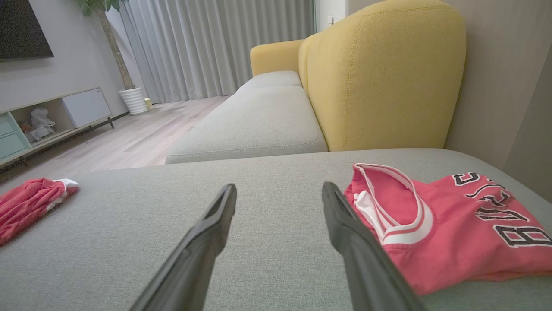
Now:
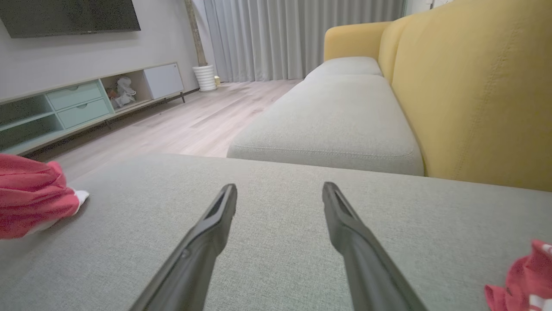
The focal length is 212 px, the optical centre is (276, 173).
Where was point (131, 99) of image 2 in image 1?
[50, 131]
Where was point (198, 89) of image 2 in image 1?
[128, 112]
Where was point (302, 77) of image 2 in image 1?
[234, 92]
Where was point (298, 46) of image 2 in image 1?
[227, 63]
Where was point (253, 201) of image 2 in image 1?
[188, 185]
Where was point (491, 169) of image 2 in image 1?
[363, 141]
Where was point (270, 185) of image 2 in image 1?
[202, 174]
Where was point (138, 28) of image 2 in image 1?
[50, 55]
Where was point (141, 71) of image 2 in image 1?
[59, 99]
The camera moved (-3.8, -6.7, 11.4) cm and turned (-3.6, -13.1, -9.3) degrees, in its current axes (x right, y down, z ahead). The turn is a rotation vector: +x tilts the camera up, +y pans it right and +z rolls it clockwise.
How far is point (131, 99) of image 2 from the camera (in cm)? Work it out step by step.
Same point in image 1: (50, 131)
Lens distortion: too large to triangulate
Depth ≈ 236.4 cm
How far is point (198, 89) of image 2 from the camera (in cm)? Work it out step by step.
Same point in image 1: (128, 112)
Lens distortion: small
Without the rotation = (128, 112) rotated by (3.6, 13.1, 9.3) degrees = (200, 88)
Disparity in x = 200 - 198 = 2 px, too small to triangulate
Depth ≈ 352.2 cm
